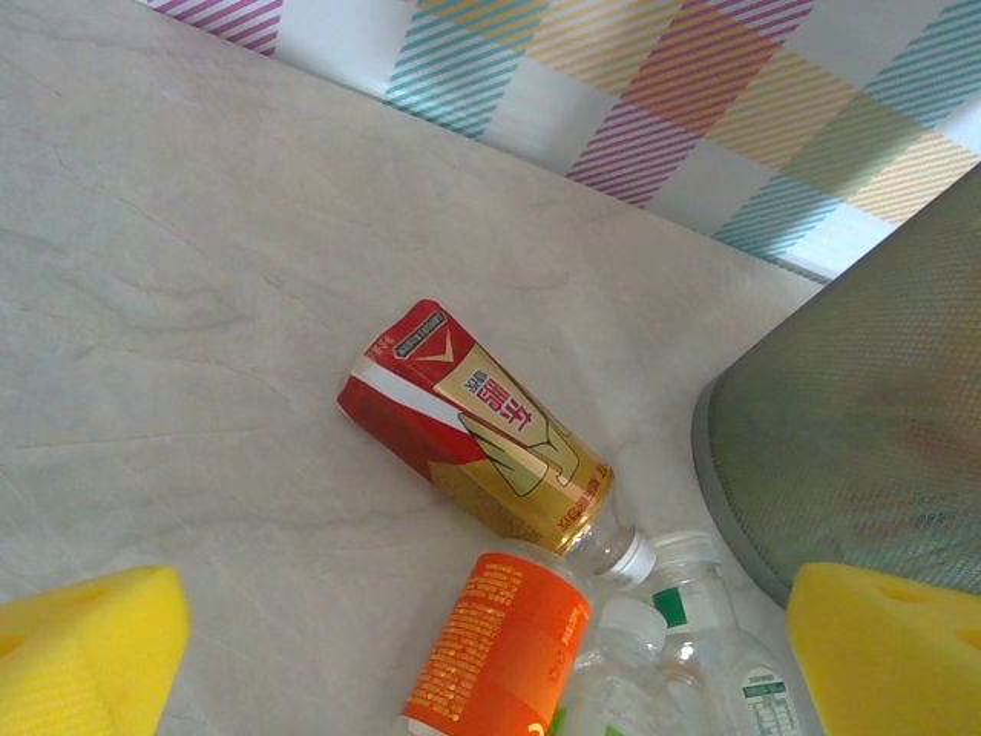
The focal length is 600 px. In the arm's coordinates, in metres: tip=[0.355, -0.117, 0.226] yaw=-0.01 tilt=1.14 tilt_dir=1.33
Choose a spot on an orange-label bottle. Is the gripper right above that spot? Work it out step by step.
Orange-label bottle: pixel (492, 681)
Where the gripper would land: (265, 725)
Offset right in the image ≈ 0.075 m
Offset up in the image ≈ 0.013 m
Image right, in the arm's axes = (cos(yaw), sin(yaw)) = (cos(-0.01), sin(-0.01)) = (1.000, -0.010)
Image up, in the arm's axes = (-sin(yaw), cos(yaw)) = (0.010, 1.000)
Move = offset right · image right + offset up · image up = 0.075 · (1.000, -0.010) + 0.013 · (0.010, 1.000) = (0.075, 0.012) m
Goal = tip + move = (0.355, -0.117) + (0.075, 0.012) = (0.430, -0.105) m
Distance to move = √(0.075² + 0.012²) = 0.076 m
Lined up (within 0.02 m)? 0.076 ≥ 0.02, so no
